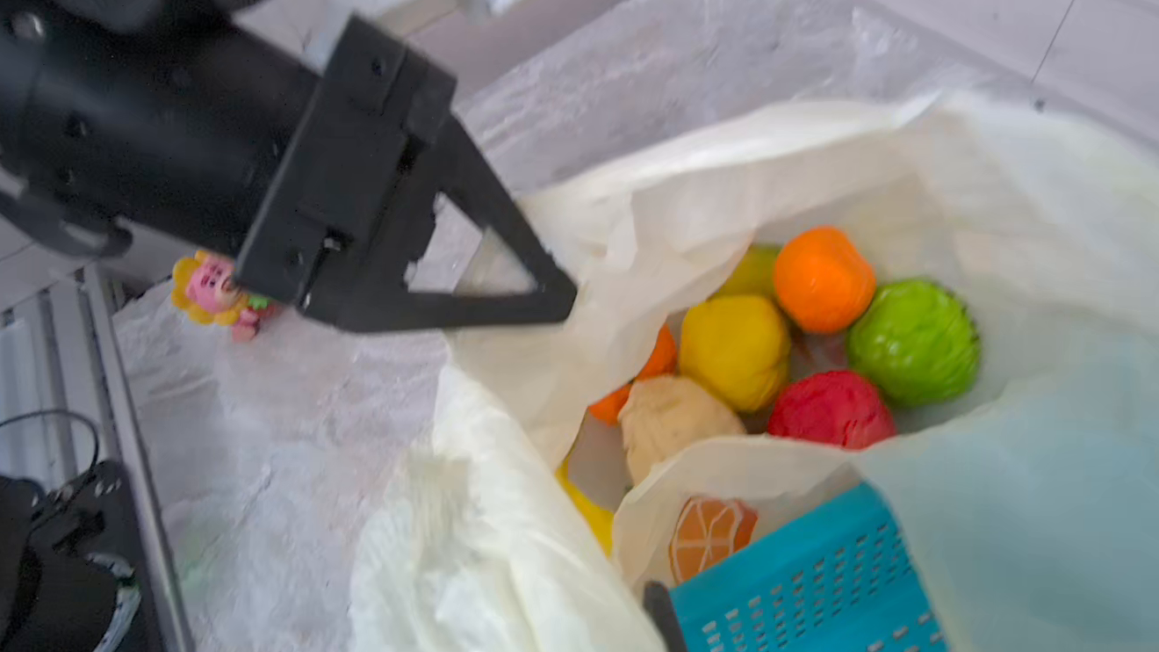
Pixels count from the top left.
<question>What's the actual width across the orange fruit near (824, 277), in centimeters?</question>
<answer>4.1 centimeters</answer>
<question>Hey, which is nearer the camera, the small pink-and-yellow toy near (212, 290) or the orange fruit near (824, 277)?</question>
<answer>The orange fruit</answer>
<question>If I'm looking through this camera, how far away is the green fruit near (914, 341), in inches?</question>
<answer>10.1 inches</answer>
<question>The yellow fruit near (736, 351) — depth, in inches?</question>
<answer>10.7 inches</answer>
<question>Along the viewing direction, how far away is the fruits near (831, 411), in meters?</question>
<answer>0.248 meters</answer>
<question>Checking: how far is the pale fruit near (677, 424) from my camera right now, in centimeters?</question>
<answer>25.2 centimeters</answer>
